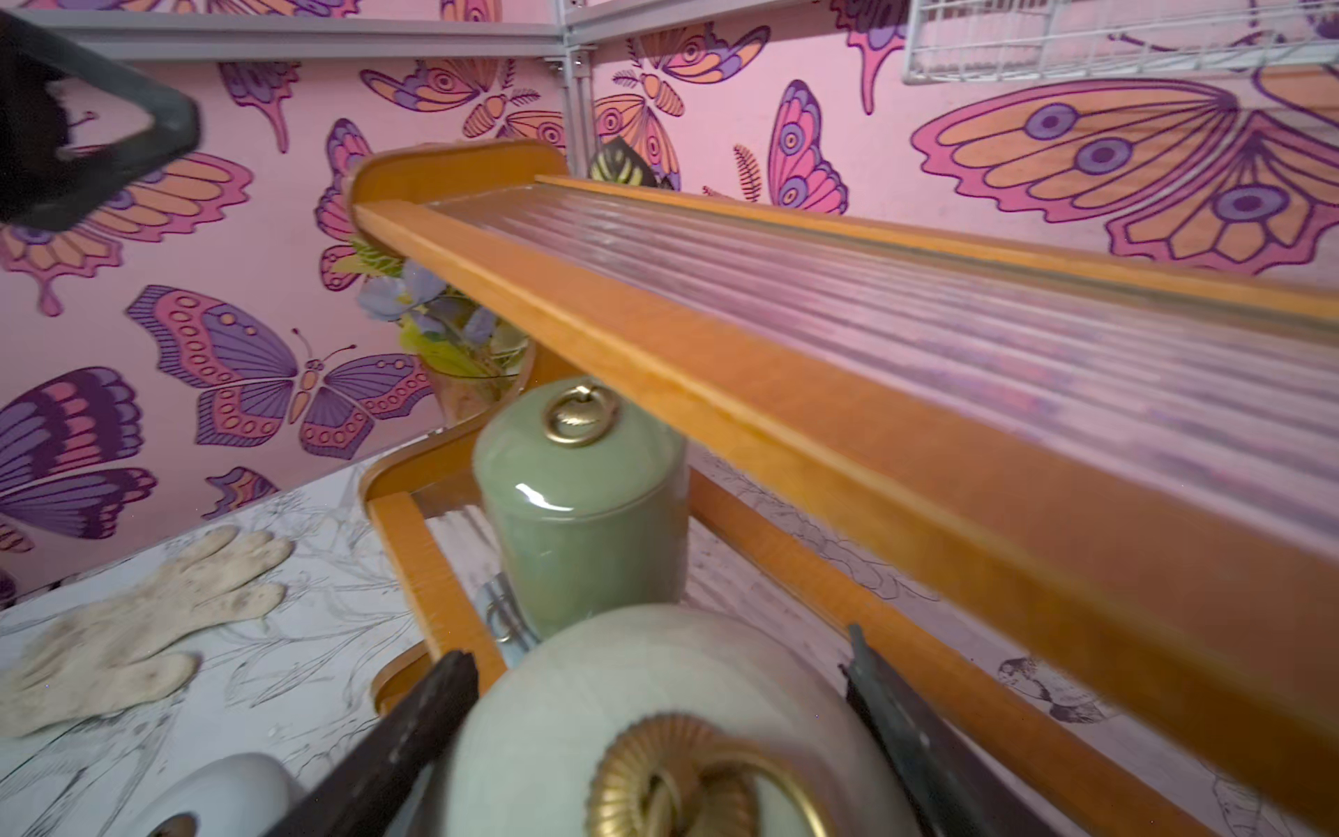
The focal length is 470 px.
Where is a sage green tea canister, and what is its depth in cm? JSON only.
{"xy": [579, 466], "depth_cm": 14.7}
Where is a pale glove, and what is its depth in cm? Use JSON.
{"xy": [100, 675], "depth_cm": 34.5}
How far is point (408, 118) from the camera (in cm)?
53.4
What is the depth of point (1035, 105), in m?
0.307
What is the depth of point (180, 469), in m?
0.514
